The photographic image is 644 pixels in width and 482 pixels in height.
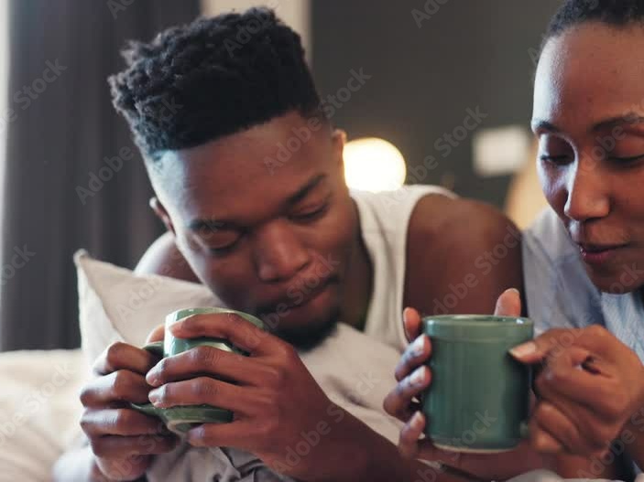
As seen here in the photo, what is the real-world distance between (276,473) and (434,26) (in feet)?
7.85

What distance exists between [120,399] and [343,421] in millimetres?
263

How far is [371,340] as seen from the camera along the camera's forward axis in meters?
1.19

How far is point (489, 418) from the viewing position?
28.6 inches

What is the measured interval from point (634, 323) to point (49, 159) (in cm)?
190

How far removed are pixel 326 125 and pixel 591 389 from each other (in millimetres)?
672

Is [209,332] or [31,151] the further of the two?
[31,151]

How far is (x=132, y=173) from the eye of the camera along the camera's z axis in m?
2.72

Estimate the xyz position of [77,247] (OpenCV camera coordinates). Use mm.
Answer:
(-771, 20, 2577)

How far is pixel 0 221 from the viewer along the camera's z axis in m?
2.40

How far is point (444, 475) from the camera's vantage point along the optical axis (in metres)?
0.97

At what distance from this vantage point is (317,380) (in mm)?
1130

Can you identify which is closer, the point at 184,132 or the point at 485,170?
the point at 184,132

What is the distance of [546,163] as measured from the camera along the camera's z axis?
1.01 meters

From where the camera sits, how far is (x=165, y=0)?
9.41 feet

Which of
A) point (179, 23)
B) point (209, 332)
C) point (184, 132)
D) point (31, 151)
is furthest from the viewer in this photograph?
point (179, 23)

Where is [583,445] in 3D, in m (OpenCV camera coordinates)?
(0.25, 0.20, 0.75)

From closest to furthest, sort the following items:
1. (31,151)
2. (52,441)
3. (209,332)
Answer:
(209,332)
(52,441)
(31,151)

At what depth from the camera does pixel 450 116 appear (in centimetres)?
302

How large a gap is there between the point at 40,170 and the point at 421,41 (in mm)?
1483

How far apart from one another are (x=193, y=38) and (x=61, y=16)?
1.53 meters

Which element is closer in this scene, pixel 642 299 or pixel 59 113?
pixel 642 299

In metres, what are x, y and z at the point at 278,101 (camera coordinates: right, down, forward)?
(-0.06, -0.20, 1.17)
